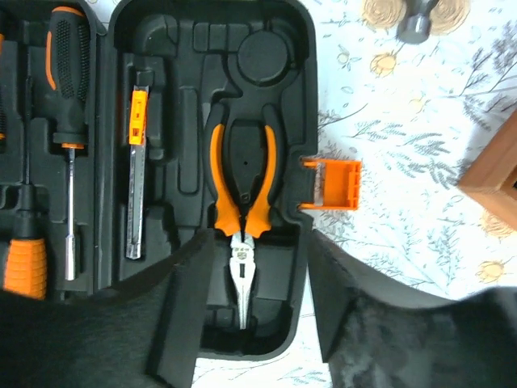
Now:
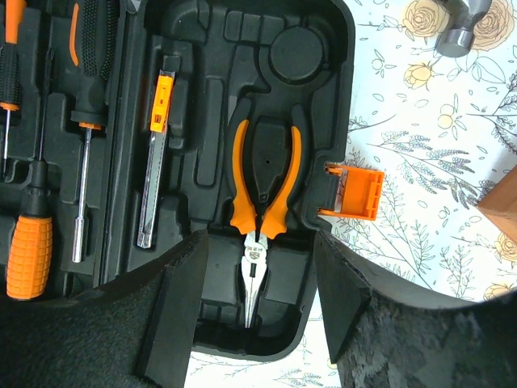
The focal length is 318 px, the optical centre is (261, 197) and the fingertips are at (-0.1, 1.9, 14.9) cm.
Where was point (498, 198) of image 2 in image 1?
[475, 175]
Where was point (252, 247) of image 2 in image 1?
[239, 248]
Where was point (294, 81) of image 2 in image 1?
[263, 82]
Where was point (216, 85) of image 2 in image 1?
[190, 94]
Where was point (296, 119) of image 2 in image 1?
[269, 118]
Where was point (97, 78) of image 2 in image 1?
[75, 99]
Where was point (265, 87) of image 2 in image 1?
[236, 92]
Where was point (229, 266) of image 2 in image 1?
[217, 268]
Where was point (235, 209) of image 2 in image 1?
[219, 212]
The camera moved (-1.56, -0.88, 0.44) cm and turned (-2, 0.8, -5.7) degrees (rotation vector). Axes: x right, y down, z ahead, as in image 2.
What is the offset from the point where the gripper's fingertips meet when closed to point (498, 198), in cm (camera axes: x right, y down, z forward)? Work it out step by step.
In image 1: (475, 175)
Lens distortion: small
With the camera's turn undone = (475, 175) rotated by (2, -0.8, 5.7) degrees = (471, 185)
Shift in x = 471 − 498 = -27 px
Pixels from centre = 471 − 261 = 210 px
Depth = (focal length × move right − pixels from centre × move ahead) / shift = (318 × (-1.56) − 210 × 0.44) / (-27) = (-496.08 − 92.4) / (-27) = -588.48 / (-27) = 21.8 cm
Right of the camera ≈ 16.5 cm
Down from the camera ≈ 0.1 cm
From the fingertips = (right, down, depth) − fingertips = (16.5, 0.1, 21.8) − (-0.1, 1.9, 14.9) = (16.6, -1.8, 6.9) cm
Would closing now pinch that exact spot? no
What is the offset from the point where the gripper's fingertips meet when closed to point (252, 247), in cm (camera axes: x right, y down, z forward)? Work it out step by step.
In image 1: (239, 248)
Lens distortion: small
With the camera's turn undone = (239, 248) rotated by (2, -0.8, 5.7) degrees = (230, 234)
Shift in x = 230 − 252 = -22 px
Pixels from centre = 230 − 261 = -31 px
Depth = (focal length × move right − pixels from centre × move ahead) / shift = (318 × (-1.56) − (-31) × 0.44) / (-22) = (-496.08 − (-13.64)) / (-22) = -482.44 / (-22) = 21.9 cm
Right of the camera = (x − centre x) × depth / focal length = (252 − 261) × 21.9 / 318 = -0.6 cm
Down from the camera = (y − centre y) × depth / focal length = (247 − 197) × 21.9 / 318 = 3.4 cm
From the fingertips = (right, down, depth) − fingertips = (-0.6, 3.4, 21.9) − (-0.1, 1.9, 14.9) = (-0.5, 1.5, 7.0) cm
Would closing now pinch that exact spot? no
